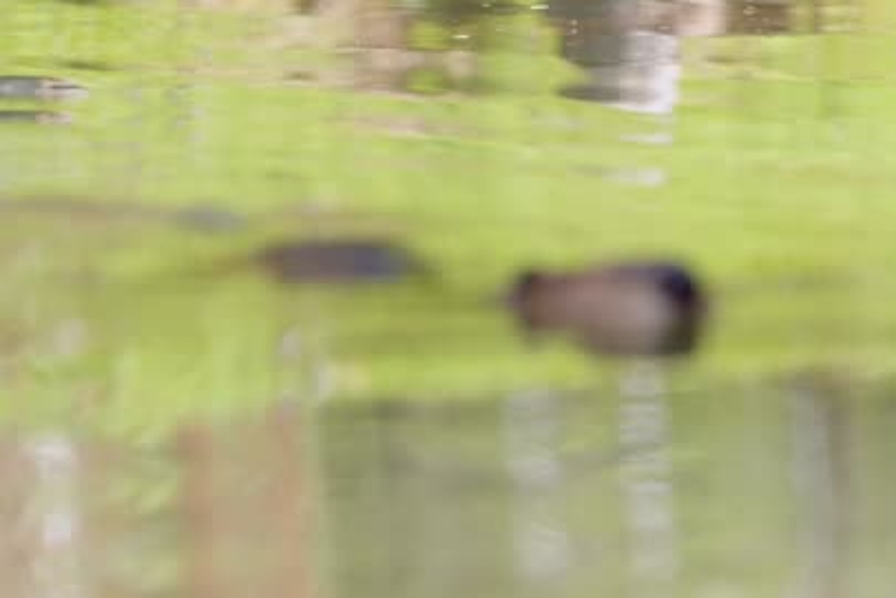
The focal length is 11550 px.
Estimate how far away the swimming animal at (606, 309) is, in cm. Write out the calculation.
Edge pixels: (511, 308), (707, 308)
True size ≈ 18.8 cm
Apparent size = 707 - 511 = 196 px
Depth = focal length * true size / apparent size = 11550 * 18.8 / 196 = 1107.9 cm
